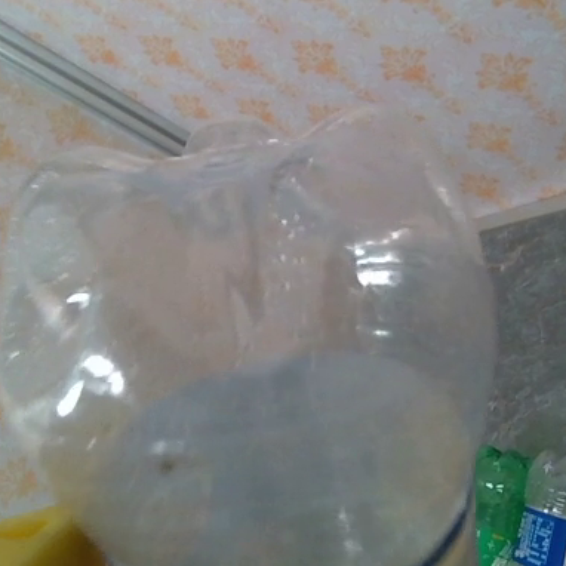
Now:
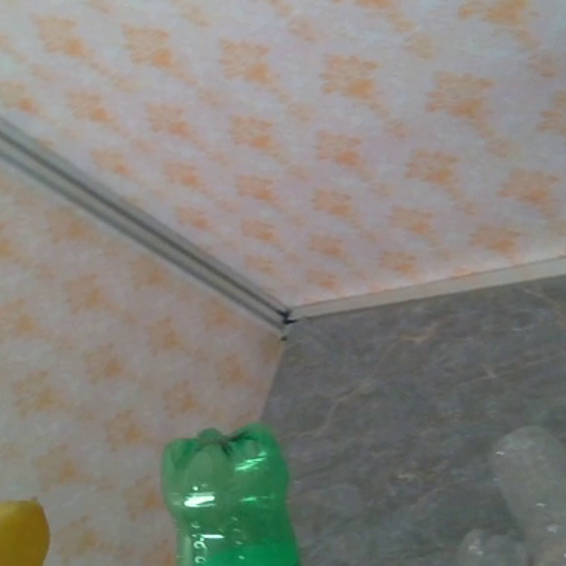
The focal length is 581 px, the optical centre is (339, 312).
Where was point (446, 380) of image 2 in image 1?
[531, 305]
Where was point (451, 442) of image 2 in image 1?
[534, 368]
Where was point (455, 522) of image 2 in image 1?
[537, 449]
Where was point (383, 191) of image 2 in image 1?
[456, 107]
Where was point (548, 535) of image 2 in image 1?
out of view
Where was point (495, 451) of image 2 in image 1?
out of view
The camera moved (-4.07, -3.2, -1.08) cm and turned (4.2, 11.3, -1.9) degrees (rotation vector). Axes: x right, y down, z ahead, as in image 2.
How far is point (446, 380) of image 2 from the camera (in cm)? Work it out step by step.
Match in image 1: (531, 305)
Lens distortion: small
With the camera's turn undone = (531, 305) rotated by (-4.2, -11.3, 1.9) degrees = (410, 351)
Disparity in x = 410 - 446 = -36 px
Pixels from centre = 410 - 339 = 71 px
Depth = (focal length · move right - pixels from centre · move ahead) / disparity = (581 · (-4.07) - 71 · (-1.08)) / (-36) = (-2364.67 - (-76.68)) / (-36) = -2287.99 / (-36) = 63.6 cm
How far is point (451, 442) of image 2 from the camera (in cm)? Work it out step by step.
Match in image 1: (534, 368)
Lens distortion: small
With the camera's turn undone = (534, 368) rotated by (-4.2, -11.3, 1.9) degrees = (412, 412)
Disparity in x = 412 - 451 = -39 px
Pixels from centre = 412 - 339 = 73 px
Depth = (focal length · move right - pixels from centre · move ahead) / disparity = (581 · (-4.07) - 73 · (-1.08)) / (-39) = (-2364.67 - (-78.84)) / (-39) = -2285.83 / (-39) = 58.6 cm
